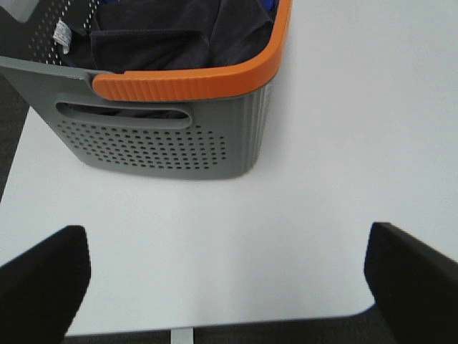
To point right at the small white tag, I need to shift 7.1 in left and 2.3 in up.
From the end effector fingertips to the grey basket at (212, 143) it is 9.2 in.
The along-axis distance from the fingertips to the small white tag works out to 12.7 in.
